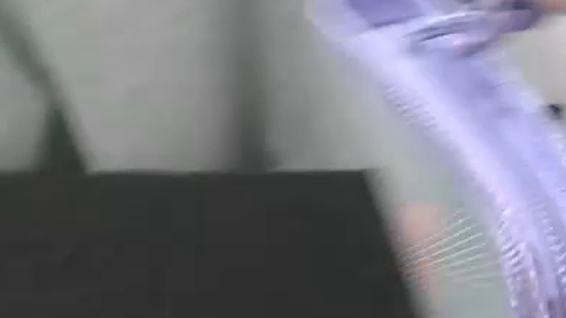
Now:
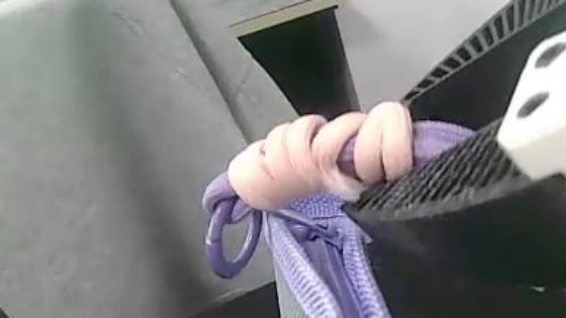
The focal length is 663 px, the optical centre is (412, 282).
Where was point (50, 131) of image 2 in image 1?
out of view
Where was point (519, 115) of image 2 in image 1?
moved
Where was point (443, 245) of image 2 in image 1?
moved
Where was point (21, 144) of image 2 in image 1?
out of view
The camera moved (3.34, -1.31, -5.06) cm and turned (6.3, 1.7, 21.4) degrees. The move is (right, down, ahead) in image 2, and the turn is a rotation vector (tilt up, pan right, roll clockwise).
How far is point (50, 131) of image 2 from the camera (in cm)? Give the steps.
Match in image 1: out of view, so can't triangulate
Depth ≈ 64.4 cm
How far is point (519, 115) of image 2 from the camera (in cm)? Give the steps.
Match in image 1: it moved, so can't triangulate
Depth ≈ 10.0 cm
